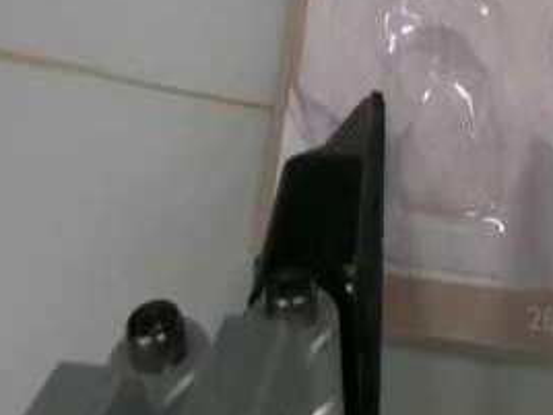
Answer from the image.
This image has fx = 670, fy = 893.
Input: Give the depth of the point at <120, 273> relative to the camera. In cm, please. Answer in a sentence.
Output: In this image, the depth of the point at <120, 273> is roughly 19.1 cm.
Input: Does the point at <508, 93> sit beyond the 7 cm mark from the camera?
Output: yes
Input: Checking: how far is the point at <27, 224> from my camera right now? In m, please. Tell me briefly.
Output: The point at <27, 224> is at a depth of 0.198 m.
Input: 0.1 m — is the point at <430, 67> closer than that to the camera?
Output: no
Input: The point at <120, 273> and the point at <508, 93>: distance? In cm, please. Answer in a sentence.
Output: A straight line from the point at <120, 273> to the point at <508, 93> would be 11.0 cm long.
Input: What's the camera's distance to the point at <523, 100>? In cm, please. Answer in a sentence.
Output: From where the picture was taken, the point at <523, 100> is about 17.2 cm away.
